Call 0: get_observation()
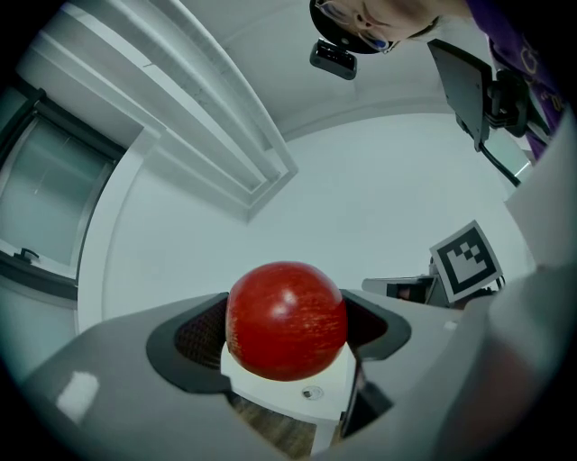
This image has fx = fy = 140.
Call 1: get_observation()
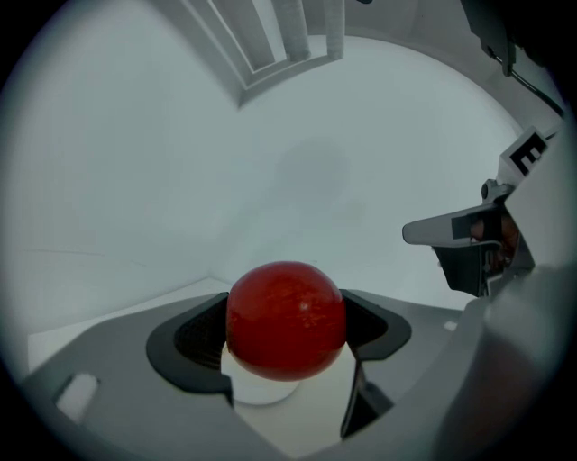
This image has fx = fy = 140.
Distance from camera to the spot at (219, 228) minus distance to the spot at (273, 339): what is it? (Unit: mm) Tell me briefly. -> Close to 455 mm.
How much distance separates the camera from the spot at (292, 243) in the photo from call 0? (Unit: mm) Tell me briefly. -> Approximately 1008 mm.
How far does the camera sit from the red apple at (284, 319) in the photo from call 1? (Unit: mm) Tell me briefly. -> The depth is 66 mm.
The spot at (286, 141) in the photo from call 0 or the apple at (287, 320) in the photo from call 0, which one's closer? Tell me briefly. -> That's the apple at (287, 320) in the photo from call 0.
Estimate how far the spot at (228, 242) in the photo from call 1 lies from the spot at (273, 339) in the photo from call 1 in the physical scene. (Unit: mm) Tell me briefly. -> About 499 mm.
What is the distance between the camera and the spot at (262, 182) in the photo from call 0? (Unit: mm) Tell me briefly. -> The spot at (262, 182) in the photo from call 0 sits about 1373 mm away.
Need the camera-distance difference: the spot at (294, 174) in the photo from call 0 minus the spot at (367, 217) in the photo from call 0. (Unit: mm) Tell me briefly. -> About 404 mm further away.
